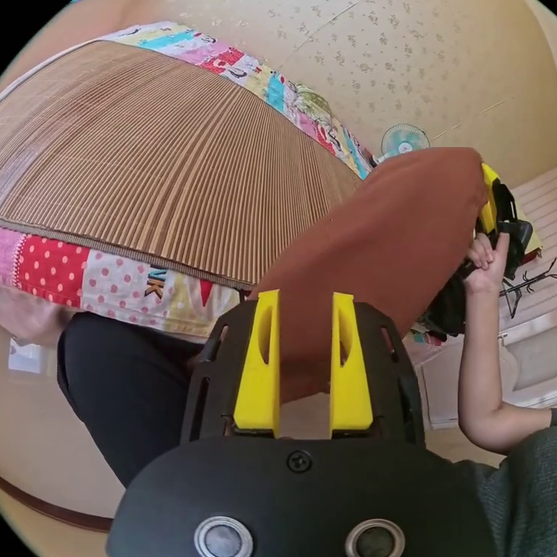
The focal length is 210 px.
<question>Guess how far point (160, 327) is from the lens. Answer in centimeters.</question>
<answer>35.2 cm</answer>
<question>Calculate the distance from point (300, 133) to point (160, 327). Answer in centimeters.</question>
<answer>114.4 cm</answer>
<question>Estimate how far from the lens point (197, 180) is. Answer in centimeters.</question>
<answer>46.8 cm</answer>
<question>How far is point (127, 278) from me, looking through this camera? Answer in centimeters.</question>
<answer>30.8 cm</answer>
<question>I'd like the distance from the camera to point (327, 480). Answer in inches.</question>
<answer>1.4 in</answer>
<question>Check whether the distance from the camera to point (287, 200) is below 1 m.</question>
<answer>yes</answer>
